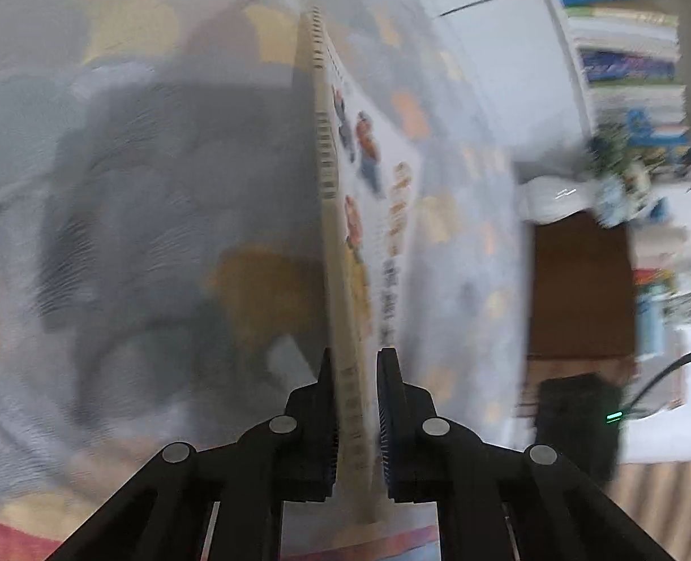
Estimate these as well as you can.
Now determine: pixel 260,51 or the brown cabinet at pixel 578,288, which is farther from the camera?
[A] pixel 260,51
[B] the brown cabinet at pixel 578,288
[B]
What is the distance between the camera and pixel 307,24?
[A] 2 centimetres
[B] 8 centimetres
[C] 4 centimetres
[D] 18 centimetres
[D]
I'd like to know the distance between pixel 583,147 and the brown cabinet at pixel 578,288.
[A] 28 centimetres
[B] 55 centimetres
[A]
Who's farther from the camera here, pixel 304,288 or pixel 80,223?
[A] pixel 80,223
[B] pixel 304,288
[B]
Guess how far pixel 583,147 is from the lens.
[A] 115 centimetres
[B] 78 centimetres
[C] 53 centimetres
[C]
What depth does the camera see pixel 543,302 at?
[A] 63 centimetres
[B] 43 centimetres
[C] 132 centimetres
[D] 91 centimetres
[A]
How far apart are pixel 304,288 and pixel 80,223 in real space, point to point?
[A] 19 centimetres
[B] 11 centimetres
[B]
